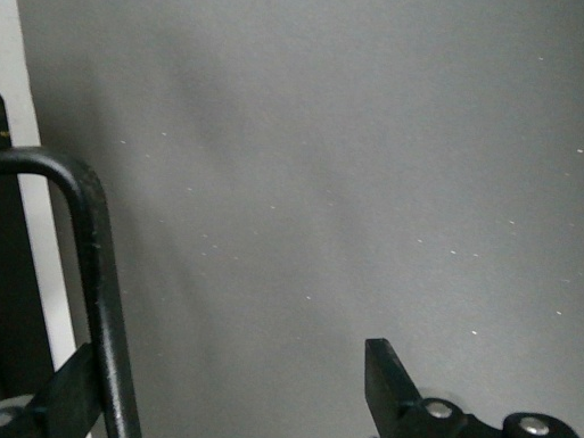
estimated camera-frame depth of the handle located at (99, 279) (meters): 0.125
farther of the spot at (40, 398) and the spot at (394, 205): spot at (394, 205)
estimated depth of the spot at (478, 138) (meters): 0.282
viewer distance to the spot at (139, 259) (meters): 0.293
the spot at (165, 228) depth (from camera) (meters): 0.289
